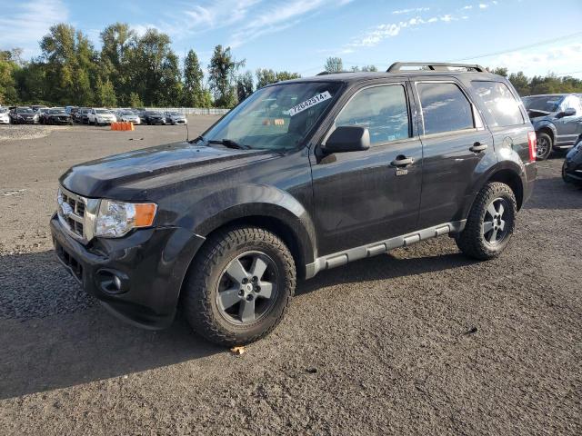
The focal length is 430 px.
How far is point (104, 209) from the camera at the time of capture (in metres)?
2.74

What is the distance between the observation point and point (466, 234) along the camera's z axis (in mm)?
4434

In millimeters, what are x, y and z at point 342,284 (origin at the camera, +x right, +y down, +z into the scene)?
(482, 627, 4074)

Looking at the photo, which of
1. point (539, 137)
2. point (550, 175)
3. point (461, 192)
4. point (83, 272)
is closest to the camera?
point (83, 272)

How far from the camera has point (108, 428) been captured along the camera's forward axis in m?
2.29

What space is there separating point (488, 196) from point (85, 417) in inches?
155

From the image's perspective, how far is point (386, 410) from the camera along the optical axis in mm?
2391

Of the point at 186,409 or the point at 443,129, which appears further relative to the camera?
the point at 443,129

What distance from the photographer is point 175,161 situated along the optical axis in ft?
10.5

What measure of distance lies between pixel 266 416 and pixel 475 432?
1.08 meters

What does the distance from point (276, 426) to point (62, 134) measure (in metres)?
29.8

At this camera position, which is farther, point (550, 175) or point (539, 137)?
point (539, 137)

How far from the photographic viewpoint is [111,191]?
274 centimetres

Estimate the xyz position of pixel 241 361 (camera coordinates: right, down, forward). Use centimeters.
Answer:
(-33, 96, 289)

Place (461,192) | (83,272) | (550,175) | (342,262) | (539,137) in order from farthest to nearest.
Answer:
(539,137), (550,175), (461,192), (342,262), (83,272)

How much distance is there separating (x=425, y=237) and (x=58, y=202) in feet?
10.3

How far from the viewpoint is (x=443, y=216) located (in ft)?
13.6

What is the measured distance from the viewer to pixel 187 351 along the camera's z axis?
9.87 feet

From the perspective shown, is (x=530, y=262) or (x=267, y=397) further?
(x=530, y=262)

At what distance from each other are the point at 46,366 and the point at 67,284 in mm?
1317

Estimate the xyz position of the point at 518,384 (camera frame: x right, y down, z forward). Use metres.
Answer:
(1.36, 1.00, 2.60)

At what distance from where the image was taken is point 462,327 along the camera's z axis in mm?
3293

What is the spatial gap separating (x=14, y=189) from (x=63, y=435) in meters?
8.01
